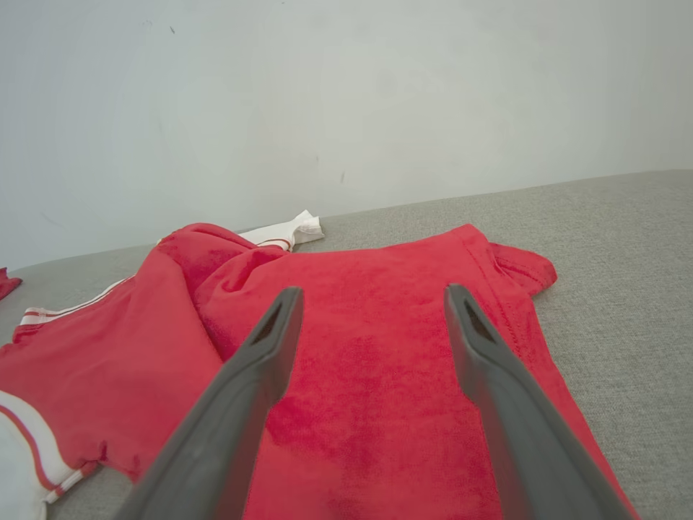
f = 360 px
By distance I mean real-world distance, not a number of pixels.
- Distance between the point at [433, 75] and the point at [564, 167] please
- 9.6 in
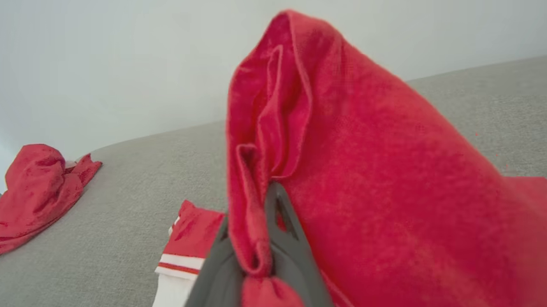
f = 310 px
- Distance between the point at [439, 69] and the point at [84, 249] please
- 21.8 in
